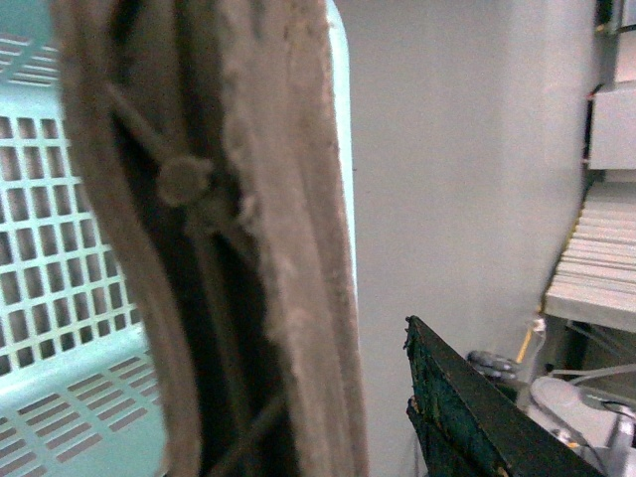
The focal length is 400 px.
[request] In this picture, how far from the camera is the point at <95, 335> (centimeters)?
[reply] 32.5 centimeters
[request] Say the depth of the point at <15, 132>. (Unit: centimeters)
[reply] 26.6 centimeters
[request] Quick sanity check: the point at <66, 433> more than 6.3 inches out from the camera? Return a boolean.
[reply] true
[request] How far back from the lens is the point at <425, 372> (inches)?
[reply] 3.4 inches
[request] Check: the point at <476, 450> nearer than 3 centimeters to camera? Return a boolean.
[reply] false
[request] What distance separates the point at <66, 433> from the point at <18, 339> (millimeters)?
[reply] 91 millimeters
